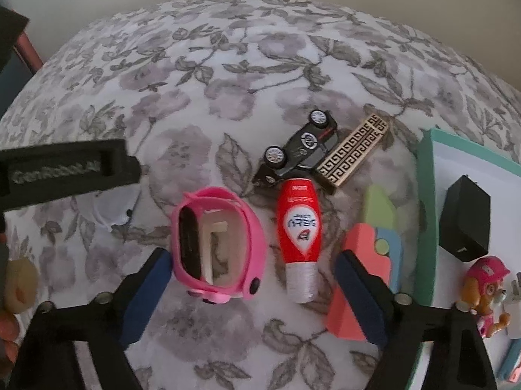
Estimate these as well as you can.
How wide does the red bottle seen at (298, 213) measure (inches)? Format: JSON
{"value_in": 1}
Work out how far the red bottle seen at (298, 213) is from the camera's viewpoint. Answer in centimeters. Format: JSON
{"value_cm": 13}
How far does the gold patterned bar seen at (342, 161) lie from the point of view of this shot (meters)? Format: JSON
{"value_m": 0.15}
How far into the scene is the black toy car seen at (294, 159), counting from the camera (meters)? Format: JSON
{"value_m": 0.14}
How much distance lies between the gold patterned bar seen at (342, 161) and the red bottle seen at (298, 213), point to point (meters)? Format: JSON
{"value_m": 0.05}
